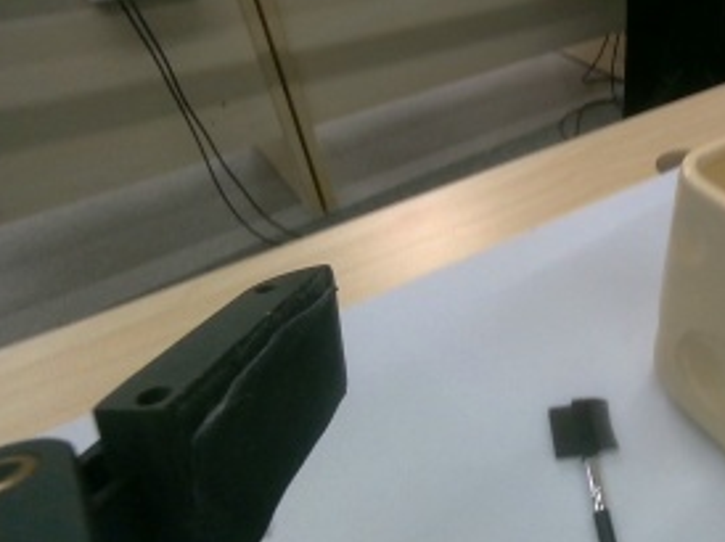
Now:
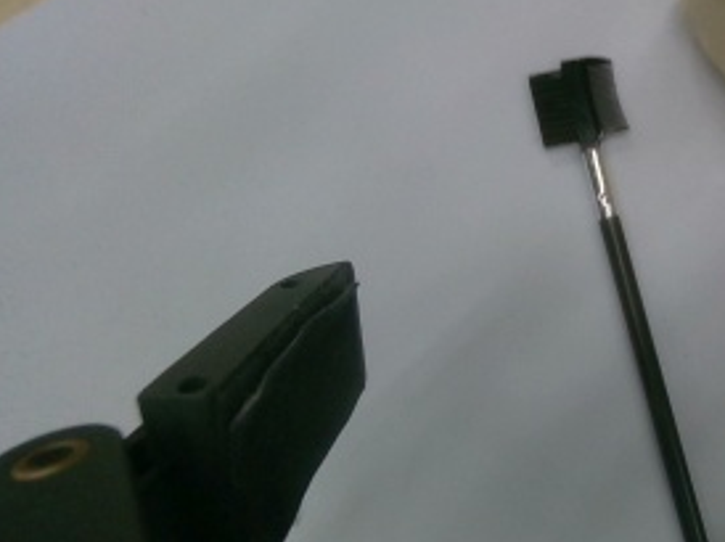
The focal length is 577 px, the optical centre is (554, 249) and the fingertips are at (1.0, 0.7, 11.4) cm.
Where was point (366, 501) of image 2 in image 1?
out of view
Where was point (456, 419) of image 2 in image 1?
out of view
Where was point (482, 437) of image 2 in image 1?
out of view
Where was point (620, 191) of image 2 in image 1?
[611, 494]
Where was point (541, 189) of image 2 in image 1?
[550, 488]
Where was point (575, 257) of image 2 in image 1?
out of view
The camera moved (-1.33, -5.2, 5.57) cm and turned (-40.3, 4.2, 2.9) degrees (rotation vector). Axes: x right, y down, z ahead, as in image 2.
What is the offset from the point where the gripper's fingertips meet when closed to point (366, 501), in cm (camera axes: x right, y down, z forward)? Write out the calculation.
Match in image 1: out of view, so can't triangulate
Depth ~ 14.6 cm
Right of the camera = (x - centre x) * depth / focal length = (366 - 554) * 14.6 / 577 = -4.8 cm
Down from the camera = (y - centre y) * depth / focal length = (501 - 249) * 14.6 / 577 = 6.4 cm
Offset = (right, down, depth) - fingertips = (-4.8, 6.4, 14.6) - (1.0, 0.7, 11.4) = (-5.8, 5.7, 3.2) cm
Between the fingers? no
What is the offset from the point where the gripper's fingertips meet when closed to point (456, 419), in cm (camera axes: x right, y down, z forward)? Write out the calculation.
Match in image 1: out of view, so can't triangulate
Depth ~ 15.0 cm
Right of the camera = (x - centre x) * depth / focal length = (456 - 554) * 15.0 / 577 = -2.5 cm
Down from the camera = (y - centre y) * depth / focal length = (419 - 249) * 15.0 / 577 = 4.4 cm
Offset = (right, down, depth) - fingertips = (-2.5, 4.4, 15.0) - (1.0, 0.7, 11.4) = (-3.5, 3.7, 3.6) cm
Between the fingers? no
